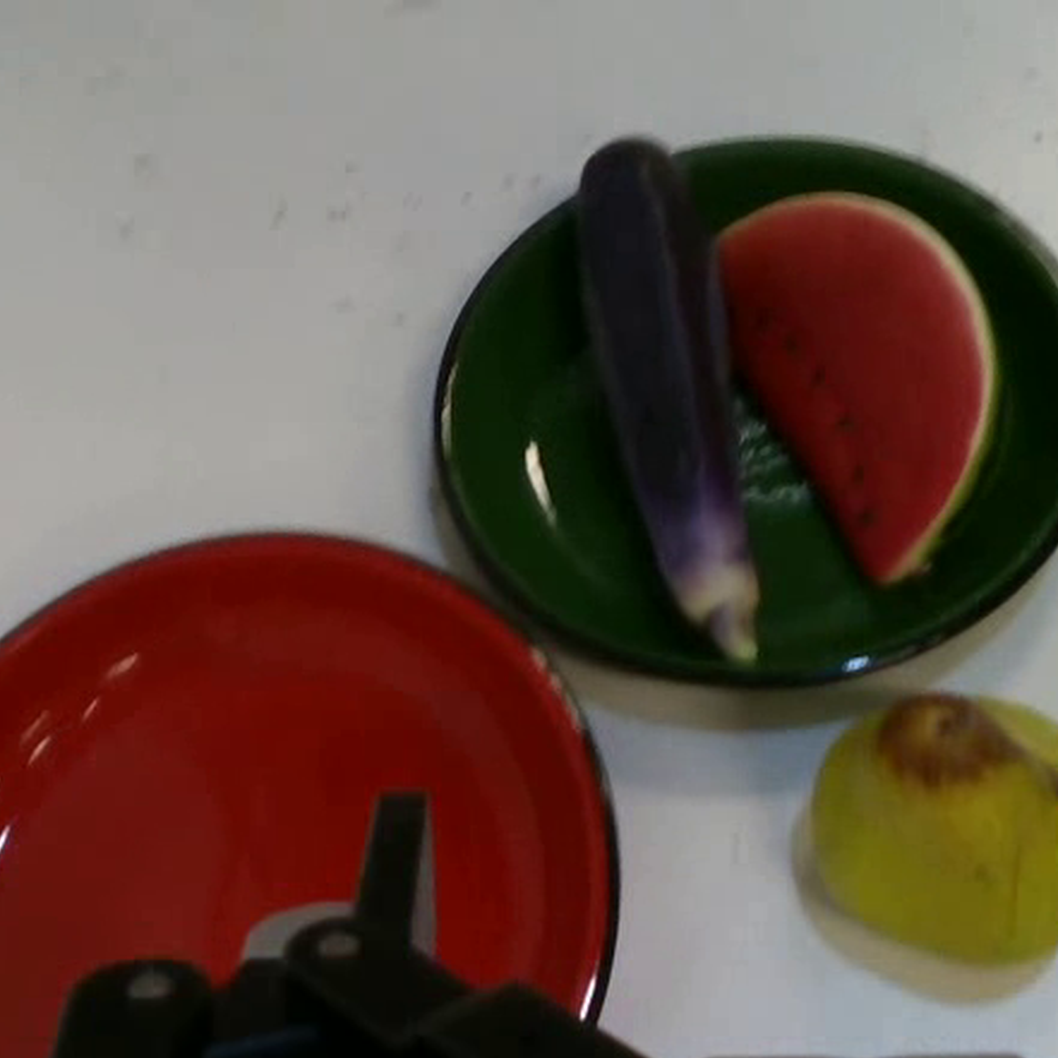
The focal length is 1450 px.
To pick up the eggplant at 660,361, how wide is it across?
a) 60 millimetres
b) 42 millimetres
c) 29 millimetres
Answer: b
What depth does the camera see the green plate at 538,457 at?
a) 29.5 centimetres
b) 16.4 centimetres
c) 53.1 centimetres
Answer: c
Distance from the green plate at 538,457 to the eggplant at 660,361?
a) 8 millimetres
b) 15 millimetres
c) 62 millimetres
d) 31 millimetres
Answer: c
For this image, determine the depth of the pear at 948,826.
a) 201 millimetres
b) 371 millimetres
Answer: b
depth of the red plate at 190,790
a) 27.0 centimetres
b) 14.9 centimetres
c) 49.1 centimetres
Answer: c
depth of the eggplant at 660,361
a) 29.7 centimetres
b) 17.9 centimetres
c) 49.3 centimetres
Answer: c
